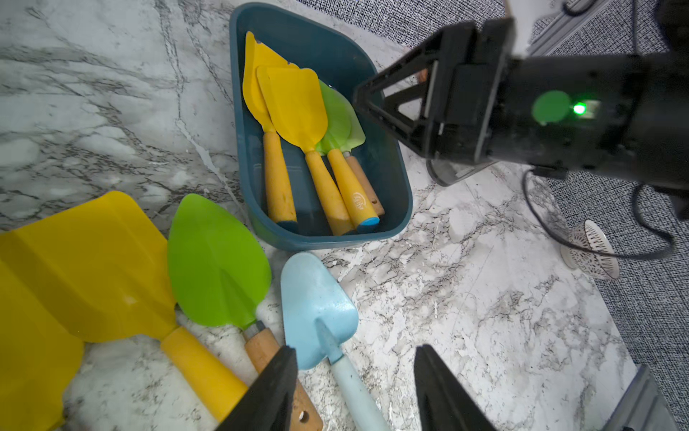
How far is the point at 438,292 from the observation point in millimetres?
305

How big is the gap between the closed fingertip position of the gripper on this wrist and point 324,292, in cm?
12.4

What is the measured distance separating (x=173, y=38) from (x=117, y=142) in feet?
0.415

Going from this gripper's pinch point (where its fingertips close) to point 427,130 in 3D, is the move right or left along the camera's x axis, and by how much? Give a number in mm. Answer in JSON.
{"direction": "right", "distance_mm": 47}

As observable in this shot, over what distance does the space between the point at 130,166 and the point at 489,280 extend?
1.431 feet

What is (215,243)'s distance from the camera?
0.649 feet

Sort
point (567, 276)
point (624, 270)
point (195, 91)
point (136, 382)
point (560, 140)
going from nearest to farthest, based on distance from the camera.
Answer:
1. point (560, 140)
2. point (136, 382)
3. point (195, 91)
4. point (567, 276)
5. point (624, 270)

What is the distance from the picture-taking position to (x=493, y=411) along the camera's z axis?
282 mm

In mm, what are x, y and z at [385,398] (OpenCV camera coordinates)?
(32, 159, 230)

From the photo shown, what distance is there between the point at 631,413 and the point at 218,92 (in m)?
0.774

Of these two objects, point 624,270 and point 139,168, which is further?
point 624,270

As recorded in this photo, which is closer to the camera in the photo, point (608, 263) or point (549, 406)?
point (549, 406)

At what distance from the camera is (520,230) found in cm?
45.1

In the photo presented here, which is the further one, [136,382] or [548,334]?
[548,334]

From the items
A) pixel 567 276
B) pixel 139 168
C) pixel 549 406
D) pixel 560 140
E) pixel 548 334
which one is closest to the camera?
pixel 560 140

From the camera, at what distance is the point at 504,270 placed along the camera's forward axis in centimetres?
38.5

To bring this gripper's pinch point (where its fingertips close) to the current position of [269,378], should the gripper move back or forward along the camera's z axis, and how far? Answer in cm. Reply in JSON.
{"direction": "back", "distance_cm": 2.2}

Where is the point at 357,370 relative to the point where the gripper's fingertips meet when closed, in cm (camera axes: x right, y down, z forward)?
(0.5, 8.2, 13.1)

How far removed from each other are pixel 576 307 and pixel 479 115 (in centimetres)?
51.9

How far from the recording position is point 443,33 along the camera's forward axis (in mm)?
133

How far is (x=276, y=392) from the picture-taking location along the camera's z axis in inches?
2.78

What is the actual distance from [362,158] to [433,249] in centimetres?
14.8

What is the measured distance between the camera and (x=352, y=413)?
0.195 metres

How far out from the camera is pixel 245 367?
0.619 ft

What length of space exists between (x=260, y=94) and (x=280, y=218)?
0.129 metres

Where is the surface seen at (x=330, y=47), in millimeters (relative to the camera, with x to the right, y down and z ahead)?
(-26, -191, 288)

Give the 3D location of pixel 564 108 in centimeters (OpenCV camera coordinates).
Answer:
(10.5, -5.1, 11.9)
